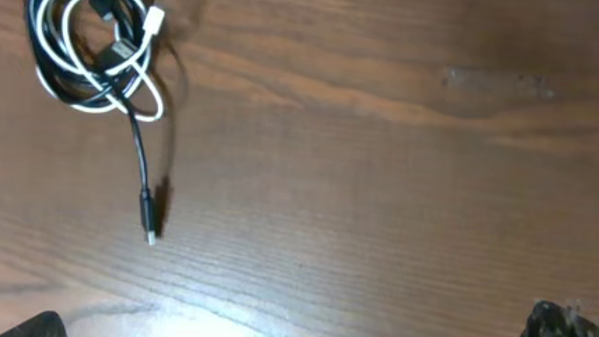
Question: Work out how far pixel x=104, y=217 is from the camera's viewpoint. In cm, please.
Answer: ~36.4 centimetres.

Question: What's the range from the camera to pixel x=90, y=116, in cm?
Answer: ~37.2 centimetres.

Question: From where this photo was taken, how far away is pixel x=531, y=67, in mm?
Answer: ~345 millimetres.

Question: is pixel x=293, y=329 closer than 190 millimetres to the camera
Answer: Nope.

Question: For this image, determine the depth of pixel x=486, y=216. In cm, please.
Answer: ~33.9 centimetres.

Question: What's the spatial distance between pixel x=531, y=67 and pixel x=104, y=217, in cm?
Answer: ~35.1 centimetres.

